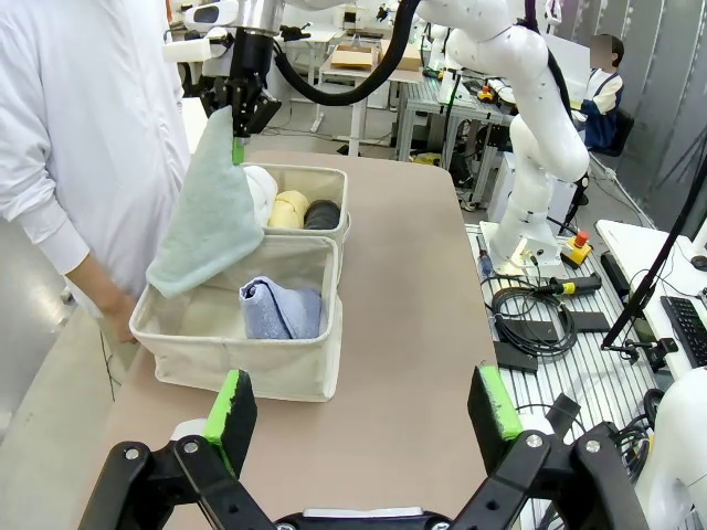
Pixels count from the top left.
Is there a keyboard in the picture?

Yes, at the right edge.

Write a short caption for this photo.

A robot arm holds up a cloth over a fabric bin on a table while a person in a white coat stands beside it.

which is deeper the spot at pixel [59, 394] or the spot at pixel [397, 334]
Reply in plain English.

Of the spot at pixel [59, 394] and the spot at pixel [397, 334], the one sitting further away is the spot at pixel [59, 394].

If I'm looking through this camera, how far away is the desk at [398, 299]? Measure in meters. Reply in plain English.

Looking through the camera, the desk at [398, 299] is about 0.728 m away.

If you stretched a string from the spot at pixel [101, 233] straight to the desk at [398, 299], how long would it be? Measure in meters. Reply in plain English.

The straight-line distance between the spot at pixel [101, 233] and the desk at [398, 299] is 0.569 m.

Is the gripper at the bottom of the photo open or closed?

The gripper is open, with its two fingers spread apart.

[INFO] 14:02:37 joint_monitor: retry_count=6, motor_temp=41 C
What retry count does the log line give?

The log line gives a retry count of 6.

